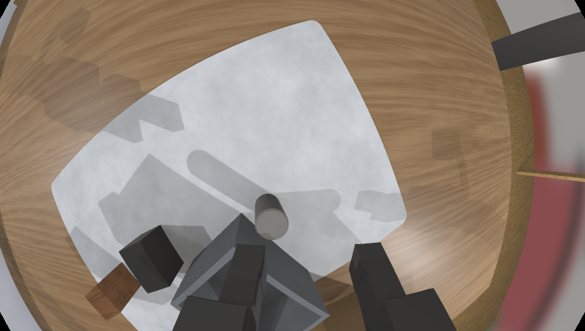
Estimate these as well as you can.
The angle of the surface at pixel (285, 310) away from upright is 0°.
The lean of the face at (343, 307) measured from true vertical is 0°.
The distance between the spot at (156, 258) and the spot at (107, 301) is 10 cm.
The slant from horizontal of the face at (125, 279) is 90°.
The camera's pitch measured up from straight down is 11°.
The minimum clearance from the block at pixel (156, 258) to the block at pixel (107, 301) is 5 cm.
